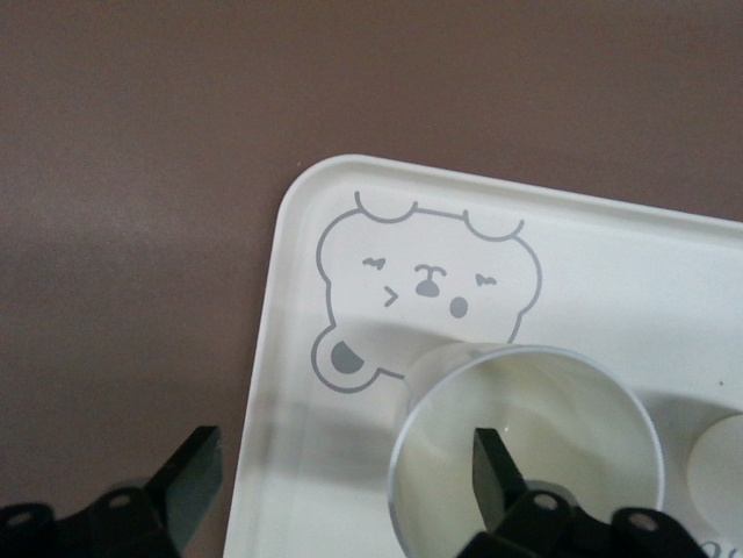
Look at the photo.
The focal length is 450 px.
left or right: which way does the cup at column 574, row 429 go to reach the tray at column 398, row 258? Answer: left
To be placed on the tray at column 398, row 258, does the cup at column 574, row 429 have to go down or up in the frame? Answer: up
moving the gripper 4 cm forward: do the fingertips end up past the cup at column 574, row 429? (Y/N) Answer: Y.
